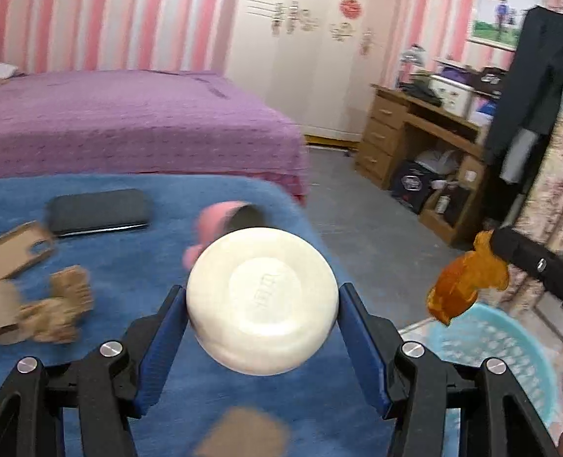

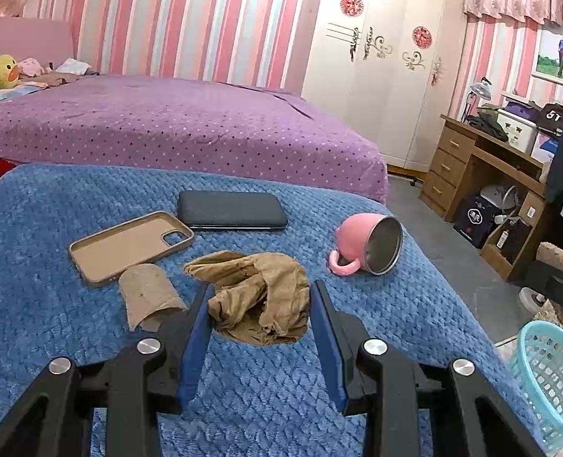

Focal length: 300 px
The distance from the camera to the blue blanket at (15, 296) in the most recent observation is 204 mm.
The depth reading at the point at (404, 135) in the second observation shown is 2585 mm.
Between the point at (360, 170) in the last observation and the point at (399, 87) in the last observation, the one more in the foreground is the point at (360, 170) in the last observation.
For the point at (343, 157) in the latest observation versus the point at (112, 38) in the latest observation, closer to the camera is the point at (343, 157) in the latest observation.
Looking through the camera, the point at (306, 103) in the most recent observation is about 1959 mm away.
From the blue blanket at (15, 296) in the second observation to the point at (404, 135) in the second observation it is 2922 mm.
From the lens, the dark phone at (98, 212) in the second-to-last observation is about 355 mm away.
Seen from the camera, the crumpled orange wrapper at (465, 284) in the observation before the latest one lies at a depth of 156 mm.
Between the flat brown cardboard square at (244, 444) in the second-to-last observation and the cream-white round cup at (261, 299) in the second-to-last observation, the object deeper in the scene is the flat brown cardboard square.
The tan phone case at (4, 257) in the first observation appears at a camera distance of 250 mm.
